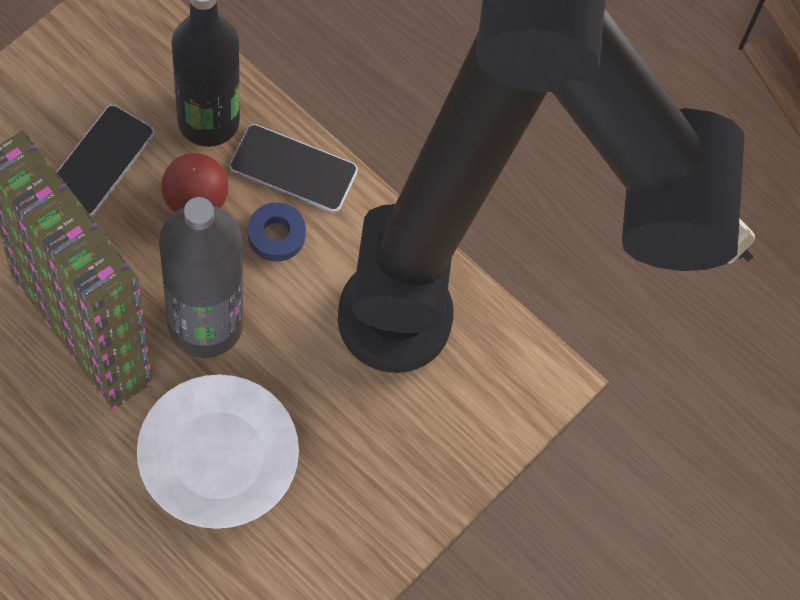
The 3D distance between the bottle near x=206, y=75 and the box near x=72, y=273 comes to 0.36 m.
The 3D distance between the plate near x=217, y=451 and pixel x=356, y=143 comes to 1.25 m.
The 3D distance between pixel x=217, y=198 and pixel x=343, y=373 comes to 0.25 m.
The 3D distance between pixel x=272, y=72 and pixel x=10, y=441 comes to 1.35 m.
The 3D distance between pixel x=288, y=191 and pixel x=313, y=203 comes to 0.03 m.
